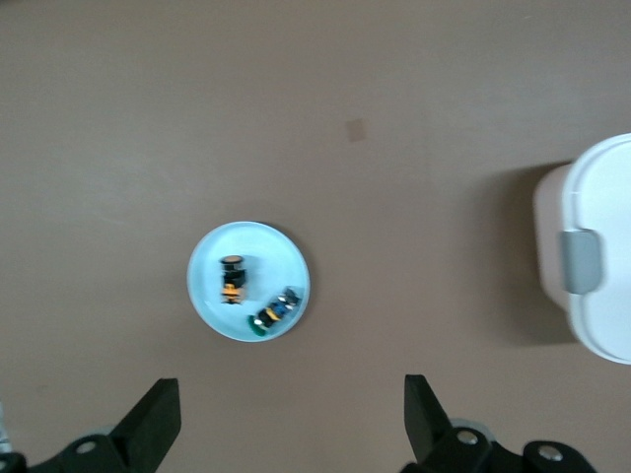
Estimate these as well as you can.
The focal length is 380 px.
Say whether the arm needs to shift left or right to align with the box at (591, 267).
right
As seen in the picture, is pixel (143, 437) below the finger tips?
yes
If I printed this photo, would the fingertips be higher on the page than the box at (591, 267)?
no
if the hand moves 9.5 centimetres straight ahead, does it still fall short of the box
yes
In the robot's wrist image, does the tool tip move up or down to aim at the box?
up
